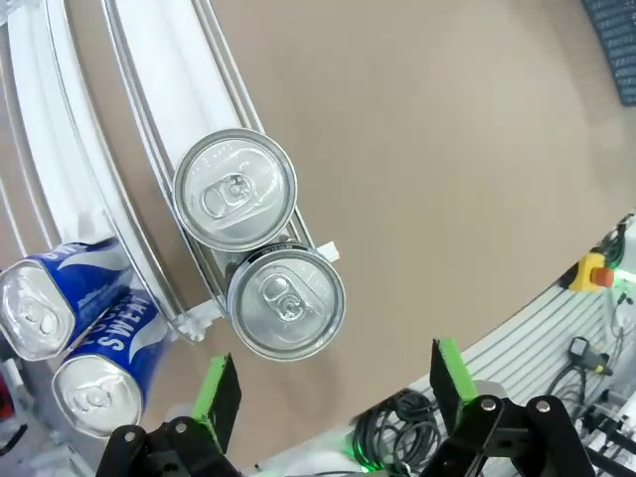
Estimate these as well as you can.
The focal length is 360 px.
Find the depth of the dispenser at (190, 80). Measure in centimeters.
25.8cm.

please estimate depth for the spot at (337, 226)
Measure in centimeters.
It's 31.5cm away.

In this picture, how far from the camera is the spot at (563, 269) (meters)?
Close to 0.411m.

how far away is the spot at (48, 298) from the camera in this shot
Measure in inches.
Roughly 5.3in.

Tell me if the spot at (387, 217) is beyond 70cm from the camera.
no

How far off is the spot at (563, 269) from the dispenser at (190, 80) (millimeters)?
~487mm

